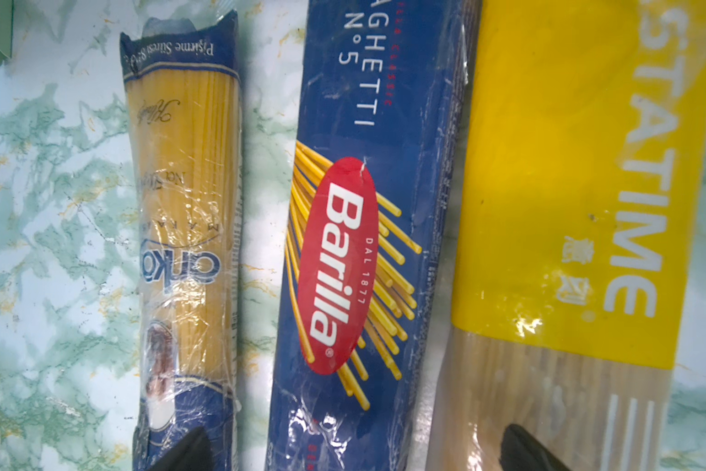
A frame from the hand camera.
In this camera frame, the fingers aim at the dark blue Barilla box @ (x=333, y=266) once they move up.
The separation between the fingertips and the yellow bag @ (x=580, y=190) measures 11.0cm.
Depth-wise, along the approach, the dark blue Barilla box @ (x=333, y=266) lies in front of the fingers by 5.1cm.
